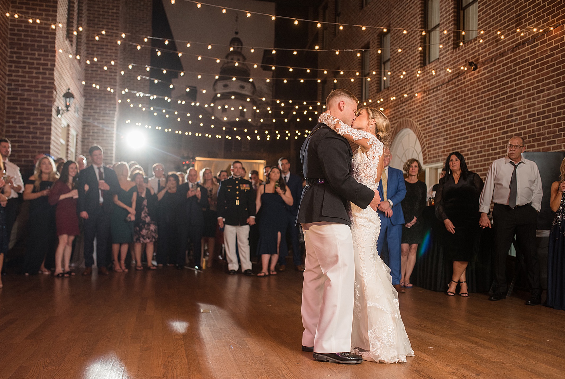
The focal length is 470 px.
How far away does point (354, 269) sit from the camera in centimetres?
279

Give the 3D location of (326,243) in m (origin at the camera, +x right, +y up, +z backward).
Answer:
(0.26, -0.32, -2.76)

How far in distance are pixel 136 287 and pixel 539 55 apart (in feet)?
19.3

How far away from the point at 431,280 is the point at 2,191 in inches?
204

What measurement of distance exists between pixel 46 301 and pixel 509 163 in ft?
16.1

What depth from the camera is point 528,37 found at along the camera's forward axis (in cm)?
633

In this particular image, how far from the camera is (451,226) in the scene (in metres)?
5.37

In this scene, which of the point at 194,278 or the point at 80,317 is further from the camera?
the point at 194,278

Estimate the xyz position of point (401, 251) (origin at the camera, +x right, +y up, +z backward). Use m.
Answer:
(1.48, -0.77, -5.83)

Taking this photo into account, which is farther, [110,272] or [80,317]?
[110,272]

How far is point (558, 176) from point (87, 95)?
10381 mm

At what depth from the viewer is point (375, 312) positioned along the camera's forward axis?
277cm

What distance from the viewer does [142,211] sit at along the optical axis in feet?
23.6

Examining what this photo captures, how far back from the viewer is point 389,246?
215 inches

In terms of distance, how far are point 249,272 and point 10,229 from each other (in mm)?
3127

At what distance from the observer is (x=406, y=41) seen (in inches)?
385

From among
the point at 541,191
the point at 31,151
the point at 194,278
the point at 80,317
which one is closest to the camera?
the point at 80,317

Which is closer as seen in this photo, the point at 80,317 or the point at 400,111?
the point at 80,317

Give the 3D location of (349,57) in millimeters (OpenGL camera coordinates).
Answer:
(1881, 3735, -13205)

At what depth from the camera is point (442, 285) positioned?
18.2 feet

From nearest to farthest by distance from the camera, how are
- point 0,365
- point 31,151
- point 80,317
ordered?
point 0,365 → point 80,317 → point 31,151

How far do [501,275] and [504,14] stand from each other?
4054 mm

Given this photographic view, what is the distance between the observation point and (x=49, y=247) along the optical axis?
6755mm
